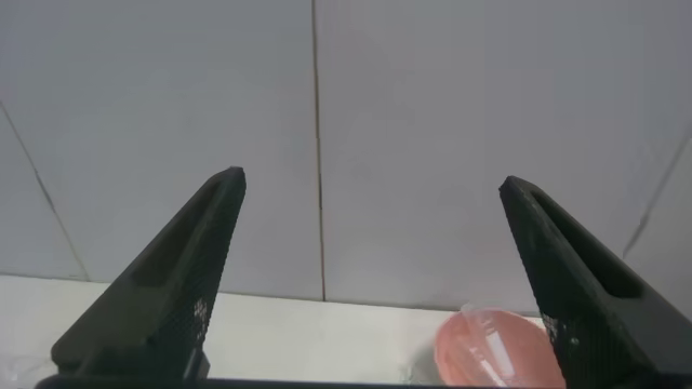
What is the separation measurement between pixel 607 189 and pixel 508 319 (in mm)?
195

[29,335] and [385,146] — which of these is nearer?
[385,146]

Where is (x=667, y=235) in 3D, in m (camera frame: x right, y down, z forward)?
(0.404, 0.046, 0.433)

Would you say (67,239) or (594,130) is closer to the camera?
(594,130)

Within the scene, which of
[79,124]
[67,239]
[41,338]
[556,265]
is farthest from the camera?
[67,239]

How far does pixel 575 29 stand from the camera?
33.3cm

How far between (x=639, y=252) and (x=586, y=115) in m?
0.217

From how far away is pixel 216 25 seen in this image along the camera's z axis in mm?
365

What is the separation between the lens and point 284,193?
0.463 m

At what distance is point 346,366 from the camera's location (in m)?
0.454

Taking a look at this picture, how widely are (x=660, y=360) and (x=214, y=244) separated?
0.100 m

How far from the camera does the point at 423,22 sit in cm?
34.3

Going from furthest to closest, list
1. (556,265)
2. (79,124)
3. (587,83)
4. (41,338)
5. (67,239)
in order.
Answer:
1. (67,239)
2. (41,338)
3. (79,124)
4. (587,83)
5. (556,265)

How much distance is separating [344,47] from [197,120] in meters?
0.197

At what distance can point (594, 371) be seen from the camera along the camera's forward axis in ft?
0.249

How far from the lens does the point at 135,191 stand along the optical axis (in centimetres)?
48.6

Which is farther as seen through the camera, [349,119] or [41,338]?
[41,338]

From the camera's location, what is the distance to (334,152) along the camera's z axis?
425mm

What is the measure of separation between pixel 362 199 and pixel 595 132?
0.271m

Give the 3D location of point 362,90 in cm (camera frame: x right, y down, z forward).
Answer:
(2.1, -11.8, 38.3)

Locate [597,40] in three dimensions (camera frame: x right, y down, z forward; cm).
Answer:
(24.5, -15.3, 33.6)

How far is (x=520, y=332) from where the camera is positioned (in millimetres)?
429

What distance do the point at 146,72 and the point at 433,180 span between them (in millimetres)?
359
